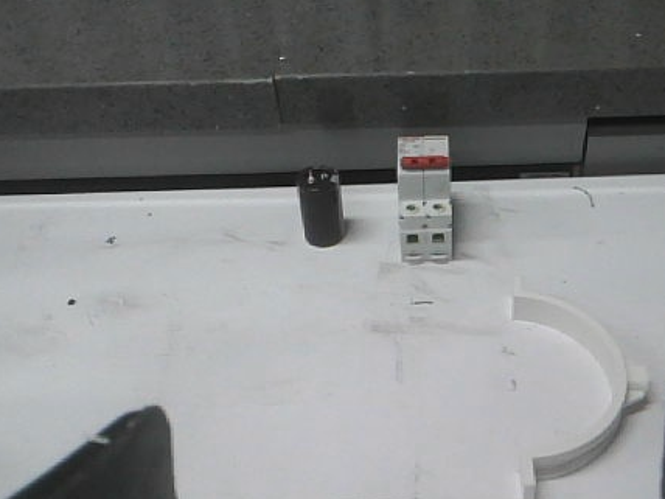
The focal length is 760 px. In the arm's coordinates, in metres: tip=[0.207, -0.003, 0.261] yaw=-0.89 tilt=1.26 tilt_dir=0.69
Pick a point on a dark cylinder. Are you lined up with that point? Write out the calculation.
Dark cylinder: pixel (319, 198)
Where the gripper would land if lowered vertically: below the image
Gap right in the image ≈ -0.075 m
Gap up in the image ≈ 0.355 m
Image right, in the arm's axes = (cos(yaw), sin(yaw)) = (cos(-0.89), sin(-0.89)) = (0.629, -0.777)
Image up, in the arm's axes = (-sin(yaw), cos(yaw)) = (0.777, 0.629)
Move = gap right × image right + gap up × image up = -0.075 × (0.629, -0.777) + 0.355 × (0.777, 0.629) = (0.229, 0.282) m
Goal = tip + move = (0.207, -0.003) + (0.229, 0.282) = (0.436, 0.279) m
Length of the move = √(0.229² + 0.282²) = 0.363 m
Lined up (within 0.02 m)? 0.363 ≥ 0.02, so no
